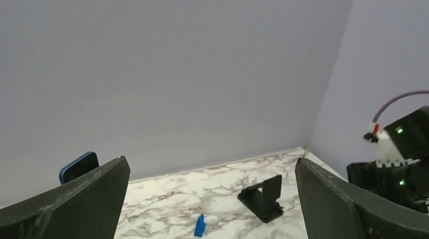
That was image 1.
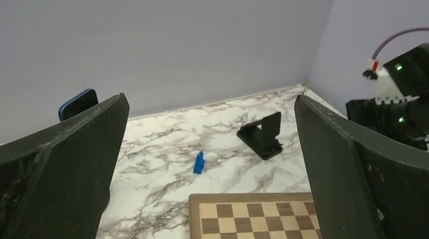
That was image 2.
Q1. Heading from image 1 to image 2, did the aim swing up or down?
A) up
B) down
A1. B

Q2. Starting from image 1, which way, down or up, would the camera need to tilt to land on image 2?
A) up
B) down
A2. B

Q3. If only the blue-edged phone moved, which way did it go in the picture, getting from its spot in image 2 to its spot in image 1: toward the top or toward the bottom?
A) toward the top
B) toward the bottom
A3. B

